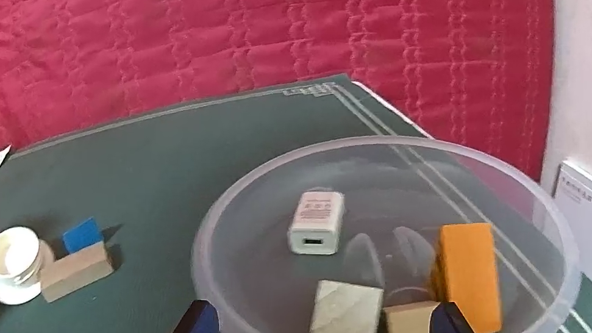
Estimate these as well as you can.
[request] If the brown block at 82,268 is handed over to where the white charger at 315,230 sits, which way does it travel in the image, right or left?
[reply] Right
[request] After rotating the image 360 degrees, does the brown block at 82,268 appear to the left of the white charger at 315,230?
[reply] Yes
